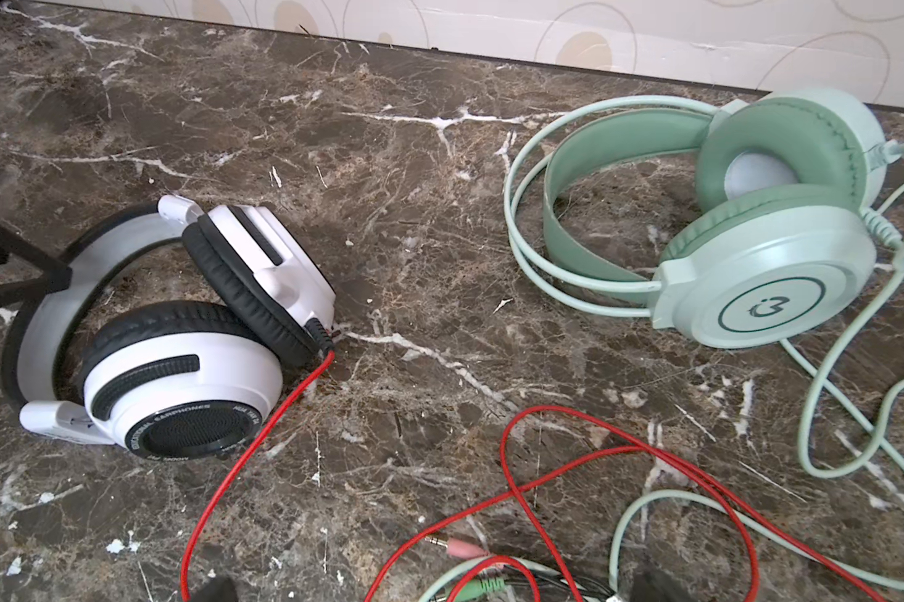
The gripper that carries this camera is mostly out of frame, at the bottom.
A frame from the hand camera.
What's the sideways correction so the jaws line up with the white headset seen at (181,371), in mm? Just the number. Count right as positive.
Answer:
-132
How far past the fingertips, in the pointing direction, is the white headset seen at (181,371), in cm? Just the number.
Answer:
13.1
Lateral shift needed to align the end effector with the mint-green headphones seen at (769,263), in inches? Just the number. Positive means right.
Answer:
+6.8
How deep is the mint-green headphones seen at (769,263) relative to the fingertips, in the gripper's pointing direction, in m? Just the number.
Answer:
0.146
